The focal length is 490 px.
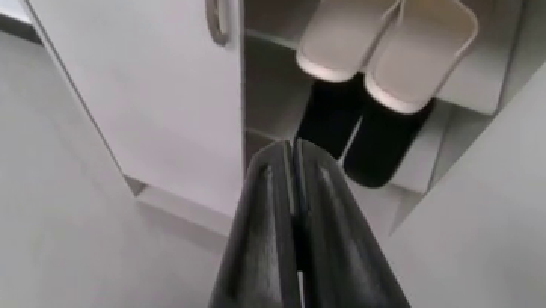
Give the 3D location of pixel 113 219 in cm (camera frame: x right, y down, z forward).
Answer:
(-37.0, 15.1, 111.0)

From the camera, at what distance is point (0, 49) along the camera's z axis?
4.213 feet

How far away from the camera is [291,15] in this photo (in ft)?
2.031

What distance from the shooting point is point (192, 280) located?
1059mm

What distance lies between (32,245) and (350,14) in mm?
900

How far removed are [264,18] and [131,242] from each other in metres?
0.672

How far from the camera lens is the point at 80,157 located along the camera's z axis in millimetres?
1172

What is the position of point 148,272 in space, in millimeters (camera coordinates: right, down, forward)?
(-279, 263, 1065)

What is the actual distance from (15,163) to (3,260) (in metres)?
0.237

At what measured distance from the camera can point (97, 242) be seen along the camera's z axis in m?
1.091

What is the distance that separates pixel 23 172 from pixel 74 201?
0.511 feet

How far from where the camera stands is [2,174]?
1.160 metres

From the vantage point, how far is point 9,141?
119.3cm

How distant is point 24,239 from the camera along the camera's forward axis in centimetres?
109.7

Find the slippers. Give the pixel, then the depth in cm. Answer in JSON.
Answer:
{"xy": [352, 32], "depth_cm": 57.5}
